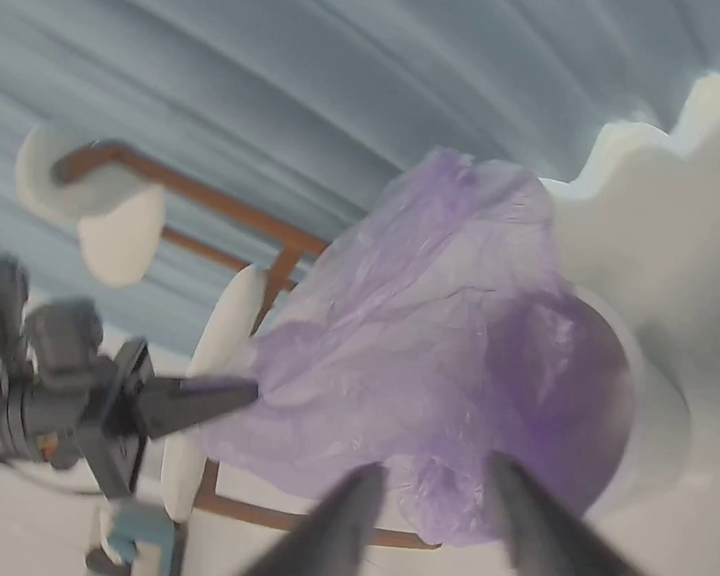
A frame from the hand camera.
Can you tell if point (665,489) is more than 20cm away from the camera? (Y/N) Y
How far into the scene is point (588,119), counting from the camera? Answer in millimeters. 489mm
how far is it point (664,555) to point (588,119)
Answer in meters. 0.64m
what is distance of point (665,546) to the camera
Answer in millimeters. 250mm
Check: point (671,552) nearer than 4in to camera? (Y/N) N
